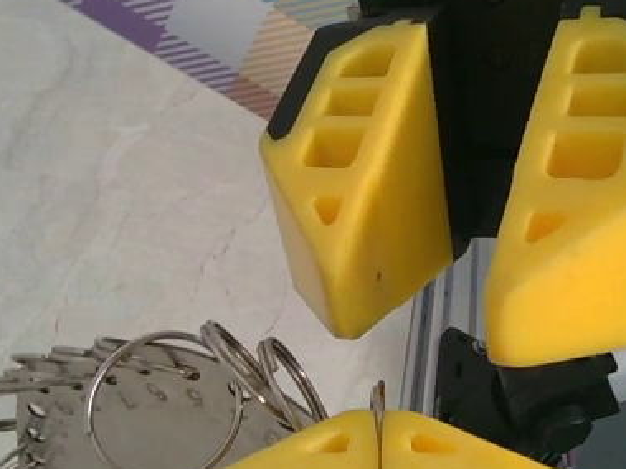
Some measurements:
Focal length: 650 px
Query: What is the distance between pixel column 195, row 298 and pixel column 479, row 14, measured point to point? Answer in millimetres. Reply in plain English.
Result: The direct distance between pixel column 195, row 298 and pixel column 479, row 14 works out to 374 mm.
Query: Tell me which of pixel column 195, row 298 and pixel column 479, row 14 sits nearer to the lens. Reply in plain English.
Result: Of pixel column 195, row 298 and pixel column 479, row 14, nearest the camera position is pixel column 479, row 14.
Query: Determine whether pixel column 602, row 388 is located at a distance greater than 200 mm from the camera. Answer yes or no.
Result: yes
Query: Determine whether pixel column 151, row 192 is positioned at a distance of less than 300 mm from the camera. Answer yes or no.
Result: no
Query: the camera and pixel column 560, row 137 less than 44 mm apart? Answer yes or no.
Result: no
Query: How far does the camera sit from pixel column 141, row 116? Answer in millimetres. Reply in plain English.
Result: Pixel column 141, row 116 sits 576 mm from the camera.
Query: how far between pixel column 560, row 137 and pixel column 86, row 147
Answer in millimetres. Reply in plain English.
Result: The vector from pixel column 560, row 137 to pixel column 86, row 147 has a length of 482 mm.
